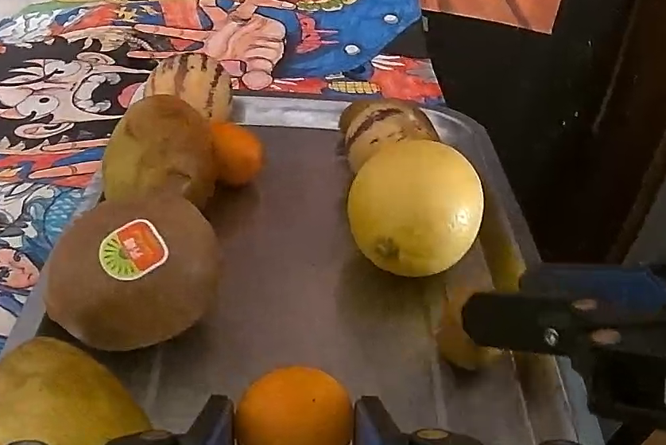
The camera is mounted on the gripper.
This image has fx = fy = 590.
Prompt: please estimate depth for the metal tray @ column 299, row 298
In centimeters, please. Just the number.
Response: 23.2

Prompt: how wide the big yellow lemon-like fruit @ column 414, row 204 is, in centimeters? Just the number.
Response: 5.4

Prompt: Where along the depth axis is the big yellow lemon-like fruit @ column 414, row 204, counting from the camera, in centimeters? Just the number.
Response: 21.6

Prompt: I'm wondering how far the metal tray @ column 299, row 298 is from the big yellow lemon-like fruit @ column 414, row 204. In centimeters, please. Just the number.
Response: 5.8

